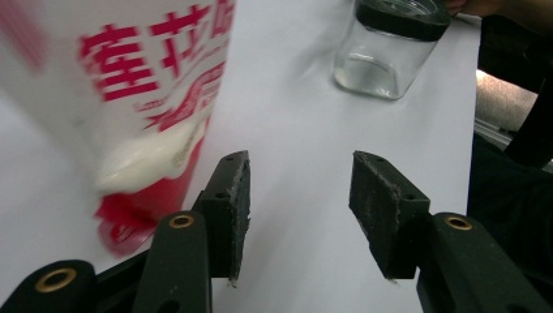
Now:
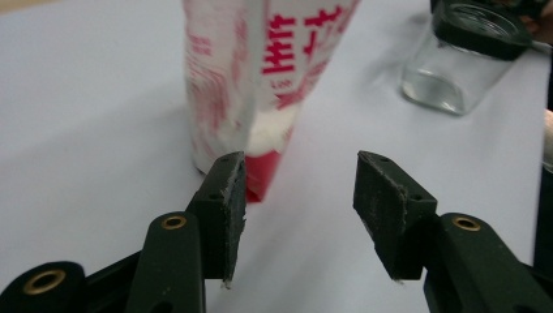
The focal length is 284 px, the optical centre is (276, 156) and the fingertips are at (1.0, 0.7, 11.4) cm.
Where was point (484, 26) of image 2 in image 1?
[408, 5]
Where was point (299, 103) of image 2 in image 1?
[192, 117]
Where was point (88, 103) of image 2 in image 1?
out of view
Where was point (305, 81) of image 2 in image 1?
[196, 91]
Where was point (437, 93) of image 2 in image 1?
[371, 78]
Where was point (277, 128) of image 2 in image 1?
[163, 152]
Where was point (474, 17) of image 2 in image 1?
out of view
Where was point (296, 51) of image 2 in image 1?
[153, 65]
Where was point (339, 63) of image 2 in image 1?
[267, 55]
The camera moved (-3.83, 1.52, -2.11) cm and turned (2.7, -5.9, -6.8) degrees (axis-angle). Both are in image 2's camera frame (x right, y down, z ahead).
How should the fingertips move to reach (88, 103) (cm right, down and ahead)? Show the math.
Match in image 1: out of view, so can't triangulate
Depth ~ 23.5 cm
Right of the camera ~ -15.8 cm
Down from the camera ~ -4.4 cm
Offset = (right, down, depth) - fingertips = (-15.8, -4.4, 23.5) - (1.0, 0.7, 11.4) = (-16.8, -5.1, 12.1) cm
If I closed now, would that point be between the fingertips? no
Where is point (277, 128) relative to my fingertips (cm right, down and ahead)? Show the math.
Match in image 1: (163, 152)
Lens distortion: small
Without the rotation = (163, 152) rotated by (-2.7, 5.9, 6.8) degrees = (196, 154)
Disparity in x = 196 - 277 = -81 px
Pixels from centre = 196 - 276 = -80 px
Depth = (focal length * move right - pixels from centre * move ahead) / disparity = (284 * (-3.83) - (-80) * (-2.11)) / (-81) = (-1087.72 - 168.8) / (-81) = -1256.52 / (-81) = 15.5 cm
Right of the camera = (x - centre x) * depth / focal length = (277 - 276) * 15.5 / 284 = 0.1 cm
Down from the camera = (y - centre y) * depth / focal length = (128 - 156) * 15.5 / 284 = -1.5 cm
Offset = (right, down, depth) - fingertips = (0.1, -1.5, 15.5) - (1.0, 0.7, 11.4) = (-0.9, -2.2, 4.1) cm
If I closed now, would that point be between the fingertips? no
